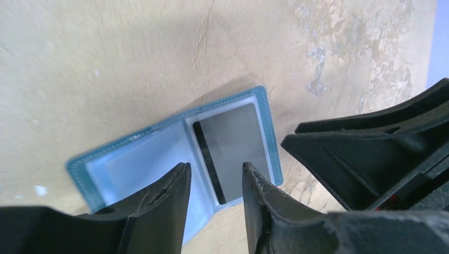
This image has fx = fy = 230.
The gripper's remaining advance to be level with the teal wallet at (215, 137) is 4.2 cm.
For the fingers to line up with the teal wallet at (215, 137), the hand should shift 0.2 cm left.
